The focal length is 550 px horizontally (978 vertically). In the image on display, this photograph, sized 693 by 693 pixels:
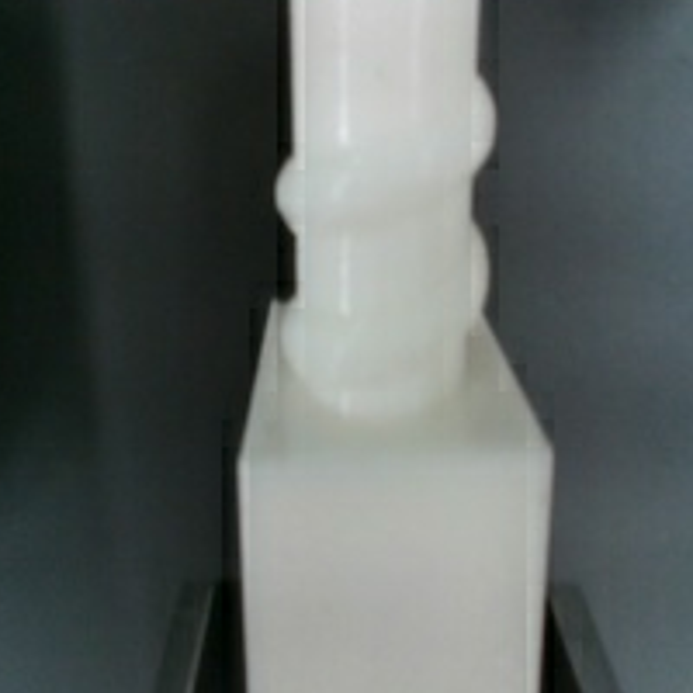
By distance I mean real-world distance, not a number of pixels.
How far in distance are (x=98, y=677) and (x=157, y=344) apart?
0.119ft

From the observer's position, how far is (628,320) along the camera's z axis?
3.43 inches

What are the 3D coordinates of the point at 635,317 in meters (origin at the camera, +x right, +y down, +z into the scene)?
(0.045, -0.003, 0.087)

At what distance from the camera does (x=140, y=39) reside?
3.22 inches

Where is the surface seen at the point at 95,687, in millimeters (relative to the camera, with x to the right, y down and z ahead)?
(-44, 34, 97)

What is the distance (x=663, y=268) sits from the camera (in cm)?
8.6

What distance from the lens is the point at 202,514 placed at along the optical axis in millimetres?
93

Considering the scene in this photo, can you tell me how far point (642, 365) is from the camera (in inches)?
3.47

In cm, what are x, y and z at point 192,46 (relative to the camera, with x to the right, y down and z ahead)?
(-2.3, -2.5, 8.2)

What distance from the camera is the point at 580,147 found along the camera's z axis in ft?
0.273

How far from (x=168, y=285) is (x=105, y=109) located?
0.69 inches

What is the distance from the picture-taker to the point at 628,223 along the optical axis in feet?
0.278

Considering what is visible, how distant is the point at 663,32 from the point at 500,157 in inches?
1.00

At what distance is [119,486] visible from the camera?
0.092 m

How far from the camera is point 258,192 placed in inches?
3.36

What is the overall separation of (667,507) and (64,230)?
101 mm

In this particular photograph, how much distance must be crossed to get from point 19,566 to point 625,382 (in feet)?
0.337
